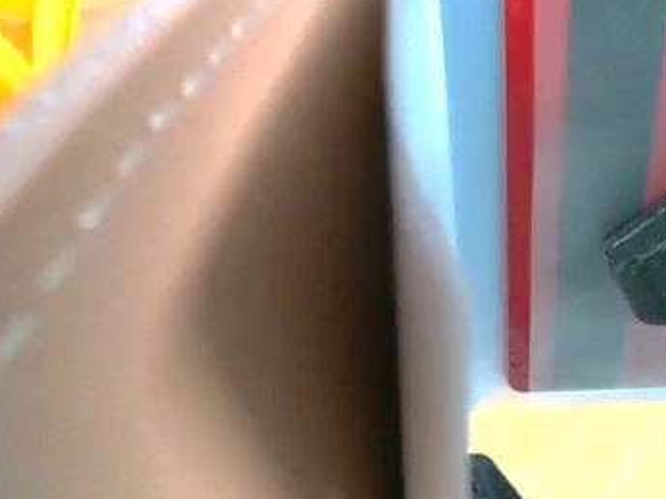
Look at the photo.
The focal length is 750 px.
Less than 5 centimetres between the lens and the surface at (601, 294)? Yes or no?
No.
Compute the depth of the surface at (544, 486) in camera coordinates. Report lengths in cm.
36.6 centimetres.
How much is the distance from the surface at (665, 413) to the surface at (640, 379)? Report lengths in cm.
33.5 centimetres.
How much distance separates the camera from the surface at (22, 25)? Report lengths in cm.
40.6 centimetres.
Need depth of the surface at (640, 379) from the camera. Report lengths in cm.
12.4 centimetres.
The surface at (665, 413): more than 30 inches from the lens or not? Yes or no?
No.
